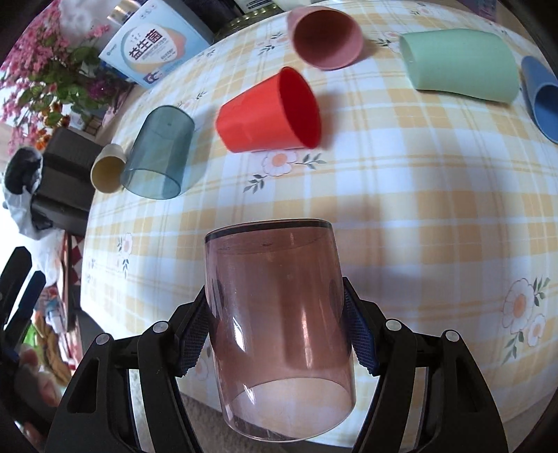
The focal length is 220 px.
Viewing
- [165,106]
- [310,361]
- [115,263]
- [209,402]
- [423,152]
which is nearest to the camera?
[310,361]

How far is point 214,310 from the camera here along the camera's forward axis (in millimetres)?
86

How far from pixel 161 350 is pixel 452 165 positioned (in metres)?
0.195

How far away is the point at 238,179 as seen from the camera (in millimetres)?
184

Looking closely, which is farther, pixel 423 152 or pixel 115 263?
pixel 115 263

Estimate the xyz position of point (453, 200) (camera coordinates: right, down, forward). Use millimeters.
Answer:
(119, -21, 106)

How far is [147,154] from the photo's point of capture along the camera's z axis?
16.7 centimetres

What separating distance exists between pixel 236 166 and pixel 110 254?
27.2 cm

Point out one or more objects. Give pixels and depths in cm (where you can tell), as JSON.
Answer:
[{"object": "red cup", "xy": [270, 112], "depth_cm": 11.7}, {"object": "pink opaque cup", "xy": [326, 37]}, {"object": "green cup", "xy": [460, 66]}, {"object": "translucent pink cup", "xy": [279, 324], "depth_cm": 7.5}, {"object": "checked tablecloth", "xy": [419, 209], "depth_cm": 11.7}, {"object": "beige cup", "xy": [108, 169], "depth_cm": 29.0}]

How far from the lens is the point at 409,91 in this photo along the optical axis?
0.131m

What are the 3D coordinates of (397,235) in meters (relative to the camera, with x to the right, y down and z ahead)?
(0.077, 0.002, 0.120)

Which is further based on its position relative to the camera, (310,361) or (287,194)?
(287,194)

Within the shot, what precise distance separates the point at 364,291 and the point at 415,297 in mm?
34

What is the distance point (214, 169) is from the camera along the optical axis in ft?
0.657

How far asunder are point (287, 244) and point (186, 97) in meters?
0.331

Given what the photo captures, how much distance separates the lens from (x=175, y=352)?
2.62 inches

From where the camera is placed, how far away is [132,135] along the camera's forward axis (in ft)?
1.157

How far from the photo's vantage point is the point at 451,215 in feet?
0.346
